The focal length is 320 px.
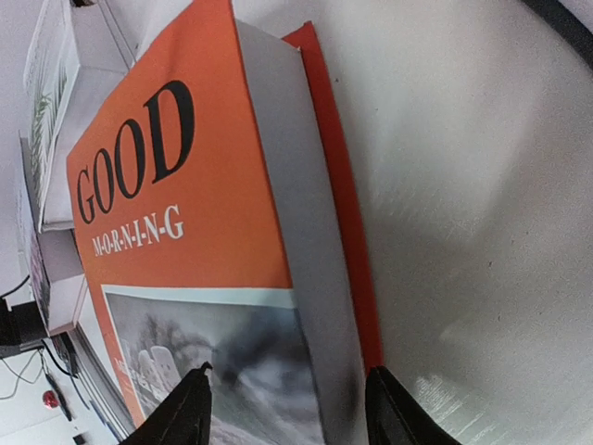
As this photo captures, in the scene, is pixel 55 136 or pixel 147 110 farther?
pixel 55 136

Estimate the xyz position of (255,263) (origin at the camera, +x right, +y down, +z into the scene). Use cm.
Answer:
(-0.9, 1.0, 7.9)

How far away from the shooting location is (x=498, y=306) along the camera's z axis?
8.1 cm

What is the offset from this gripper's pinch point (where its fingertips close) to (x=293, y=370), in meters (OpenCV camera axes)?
(0.001, -0.014, -0.016)

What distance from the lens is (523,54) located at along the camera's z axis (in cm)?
6.7

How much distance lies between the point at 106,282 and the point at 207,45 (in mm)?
131

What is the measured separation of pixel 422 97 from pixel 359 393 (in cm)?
10.0

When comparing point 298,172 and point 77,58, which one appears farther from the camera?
point 77,58

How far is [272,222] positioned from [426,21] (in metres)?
0.08

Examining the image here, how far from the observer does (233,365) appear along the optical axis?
0.09m

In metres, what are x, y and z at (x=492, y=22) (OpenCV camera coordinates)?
(0.061, -0.061, 0.070)

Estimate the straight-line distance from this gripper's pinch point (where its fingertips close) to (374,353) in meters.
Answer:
0.03

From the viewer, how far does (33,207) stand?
0.26 m

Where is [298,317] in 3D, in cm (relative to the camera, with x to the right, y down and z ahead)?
(0.2, 2.3, 7.4)

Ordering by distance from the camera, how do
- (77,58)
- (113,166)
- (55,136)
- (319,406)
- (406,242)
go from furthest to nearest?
(55,136), (77,58), (113,166), (406,242), (319,406)

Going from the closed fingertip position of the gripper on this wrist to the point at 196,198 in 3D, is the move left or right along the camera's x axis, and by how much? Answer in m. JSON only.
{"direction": "left", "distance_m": 0.026}

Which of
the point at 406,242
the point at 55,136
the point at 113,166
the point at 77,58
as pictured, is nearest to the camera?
the point at 406,242

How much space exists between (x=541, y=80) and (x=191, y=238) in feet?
0.38

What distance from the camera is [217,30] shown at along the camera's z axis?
0.07m

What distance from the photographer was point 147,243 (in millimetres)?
111

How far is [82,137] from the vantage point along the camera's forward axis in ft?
0.48

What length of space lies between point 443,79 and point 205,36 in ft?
0.23

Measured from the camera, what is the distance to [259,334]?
82mm

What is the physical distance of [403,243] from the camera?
0.319 ft

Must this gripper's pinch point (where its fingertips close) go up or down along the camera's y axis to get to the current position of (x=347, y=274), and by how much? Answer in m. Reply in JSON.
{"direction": "up", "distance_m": 0.034}

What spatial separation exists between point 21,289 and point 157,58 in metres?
0.68

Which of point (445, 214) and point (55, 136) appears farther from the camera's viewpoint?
point (55, 136)
